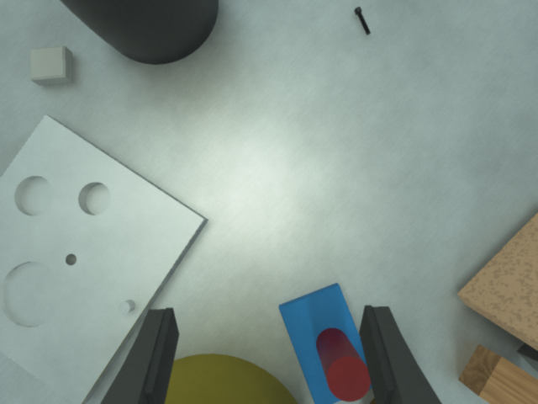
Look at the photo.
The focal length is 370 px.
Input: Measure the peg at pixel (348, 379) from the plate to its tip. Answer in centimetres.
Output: around 5.5 cm
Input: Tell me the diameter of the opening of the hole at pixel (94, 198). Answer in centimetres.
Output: around 2.1 cm
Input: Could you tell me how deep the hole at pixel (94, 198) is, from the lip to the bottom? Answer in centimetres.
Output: around 1.0 cm
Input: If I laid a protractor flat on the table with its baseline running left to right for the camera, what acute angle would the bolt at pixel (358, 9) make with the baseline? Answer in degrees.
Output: around 68°
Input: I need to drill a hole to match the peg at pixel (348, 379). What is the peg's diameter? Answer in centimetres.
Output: around 2.0 cm
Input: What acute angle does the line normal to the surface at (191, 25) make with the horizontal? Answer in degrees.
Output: around 5°
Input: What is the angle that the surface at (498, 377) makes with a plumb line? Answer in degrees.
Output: around 90°
